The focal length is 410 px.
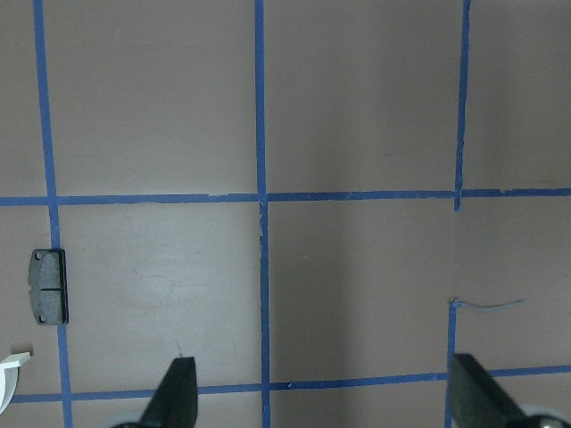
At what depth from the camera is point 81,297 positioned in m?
0.487

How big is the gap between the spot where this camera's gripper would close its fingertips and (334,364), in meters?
0.389

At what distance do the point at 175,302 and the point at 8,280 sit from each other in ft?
0.628

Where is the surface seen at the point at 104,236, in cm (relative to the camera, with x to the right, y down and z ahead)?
(-21.3, 2.5, 48.1)

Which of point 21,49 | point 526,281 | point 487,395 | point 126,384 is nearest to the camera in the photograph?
point 487,395

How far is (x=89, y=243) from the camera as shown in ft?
1.576

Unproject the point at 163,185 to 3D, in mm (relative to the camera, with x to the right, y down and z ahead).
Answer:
(-144, -36, 480)

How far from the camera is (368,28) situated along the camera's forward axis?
48.1 centimetres

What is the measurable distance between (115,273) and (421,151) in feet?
1.292

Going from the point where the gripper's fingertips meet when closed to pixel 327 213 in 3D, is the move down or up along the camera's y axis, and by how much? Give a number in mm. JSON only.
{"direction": "up", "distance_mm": 60}

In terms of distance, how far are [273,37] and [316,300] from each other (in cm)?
31.7

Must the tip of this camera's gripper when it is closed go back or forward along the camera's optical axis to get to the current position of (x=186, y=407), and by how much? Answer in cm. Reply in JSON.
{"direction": "back", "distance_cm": 2.9}

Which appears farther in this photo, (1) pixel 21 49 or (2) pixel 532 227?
(2) pixel 532 227

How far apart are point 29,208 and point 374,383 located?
1.533 ft

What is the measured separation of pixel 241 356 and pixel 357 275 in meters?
0.175

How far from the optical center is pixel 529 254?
53.2cm

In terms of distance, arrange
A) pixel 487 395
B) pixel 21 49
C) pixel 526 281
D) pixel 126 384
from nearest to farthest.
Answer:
pixel 487 395
pixel 21 49
pixel 126 384
pixel 526 281

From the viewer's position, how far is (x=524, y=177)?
20.44 inches

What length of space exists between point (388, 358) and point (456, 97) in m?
0.335

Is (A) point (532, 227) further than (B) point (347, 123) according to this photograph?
Yes

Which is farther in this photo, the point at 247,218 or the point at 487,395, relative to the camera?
the point at 247,218

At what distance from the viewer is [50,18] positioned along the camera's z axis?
449mm

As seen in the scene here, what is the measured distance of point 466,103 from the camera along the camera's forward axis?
50.1cm

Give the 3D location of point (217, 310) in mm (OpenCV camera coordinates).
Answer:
(-86, 116, 503)

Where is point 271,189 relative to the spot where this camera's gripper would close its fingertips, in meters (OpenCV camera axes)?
(-0.032, -0.089, 0.332)

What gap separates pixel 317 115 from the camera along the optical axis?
0.487 meters

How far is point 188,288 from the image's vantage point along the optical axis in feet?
1.630
